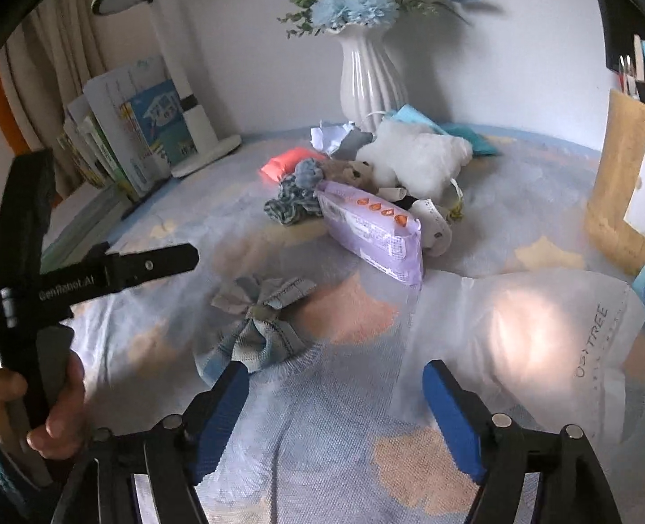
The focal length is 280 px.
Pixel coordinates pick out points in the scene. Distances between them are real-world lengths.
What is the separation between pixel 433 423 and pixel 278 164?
26.9 cm

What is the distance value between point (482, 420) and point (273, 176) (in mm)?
276

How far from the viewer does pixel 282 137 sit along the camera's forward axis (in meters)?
0.445

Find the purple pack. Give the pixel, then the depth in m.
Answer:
(371, 232), 0.144 m

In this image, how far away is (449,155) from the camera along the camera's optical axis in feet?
0.610

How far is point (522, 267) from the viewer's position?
139 millimetres

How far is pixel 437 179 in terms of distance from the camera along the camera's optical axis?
189 millimetres

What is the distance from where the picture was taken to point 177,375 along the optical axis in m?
0.142

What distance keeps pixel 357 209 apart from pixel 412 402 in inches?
4.01

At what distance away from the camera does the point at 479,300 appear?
129mm

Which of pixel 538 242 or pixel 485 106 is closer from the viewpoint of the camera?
pixel 538 242

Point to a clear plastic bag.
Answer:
[523, 342]

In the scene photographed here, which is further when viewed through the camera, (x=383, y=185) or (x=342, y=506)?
(x=383, y=185)

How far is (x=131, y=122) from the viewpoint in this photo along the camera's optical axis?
403mm

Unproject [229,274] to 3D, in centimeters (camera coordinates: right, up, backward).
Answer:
(-7.0, -0.8, -19.9)

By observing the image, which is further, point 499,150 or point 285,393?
point 499,150

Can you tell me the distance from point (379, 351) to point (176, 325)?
140 millimetres

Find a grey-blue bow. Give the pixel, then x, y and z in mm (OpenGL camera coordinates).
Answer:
(259,324), at (-33, -32, -138)

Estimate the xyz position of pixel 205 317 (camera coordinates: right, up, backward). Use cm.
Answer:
(-8.0, -3.6, -17.2)

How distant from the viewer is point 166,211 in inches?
13.44
